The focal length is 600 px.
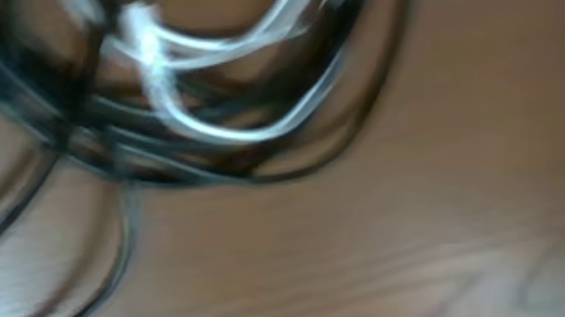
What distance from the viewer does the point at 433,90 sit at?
0.974ft

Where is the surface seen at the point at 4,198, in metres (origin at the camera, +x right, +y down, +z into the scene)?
(-0.088, 0.012, 0.179)

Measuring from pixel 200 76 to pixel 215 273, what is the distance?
0.08 meters

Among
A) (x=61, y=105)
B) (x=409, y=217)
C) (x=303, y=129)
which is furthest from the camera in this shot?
(x=409, y=217)

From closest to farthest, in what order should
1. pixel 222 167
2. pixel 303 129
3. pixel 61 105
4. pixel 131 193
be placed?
pixel 61 105 < pixel 131 193 < pixel 222 167 < pixel 303 129

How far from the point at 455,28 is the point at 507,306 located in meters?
0.19

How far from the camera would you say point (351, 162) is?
273 millimetres

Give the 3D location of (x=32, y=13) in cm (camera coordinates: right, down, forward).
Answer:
(-7.5, -4.3, 17.5)

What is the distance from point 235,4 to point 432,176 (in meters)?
0.14

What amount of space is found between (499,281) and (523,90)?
0.375ft

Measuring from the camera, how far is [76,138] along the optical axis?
0.19 meters

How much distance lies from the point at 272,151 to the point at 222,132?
2.8 centimetres

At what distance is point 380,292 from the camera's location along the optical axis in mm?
306

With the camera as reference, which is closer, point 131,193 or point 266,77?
point 131,193

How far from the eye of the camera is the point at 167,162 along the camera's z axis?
8.37 inches

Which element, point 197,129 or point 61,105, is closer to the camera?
point 61,105

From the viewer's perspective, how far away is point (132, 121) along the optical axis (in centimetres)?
20.2

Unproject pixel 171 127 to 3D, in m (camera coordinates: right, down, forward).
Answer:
(-0.040, -0.011, 0.211)

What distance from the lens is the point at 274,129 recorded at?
24.1cm

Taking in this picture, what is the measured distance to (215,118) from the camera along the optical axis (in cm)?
22.3

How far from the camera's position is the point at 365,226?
288mm

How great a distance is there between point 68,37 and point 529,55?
0.25 meters

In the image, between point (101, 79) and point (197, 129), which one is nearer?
point (101, 79)
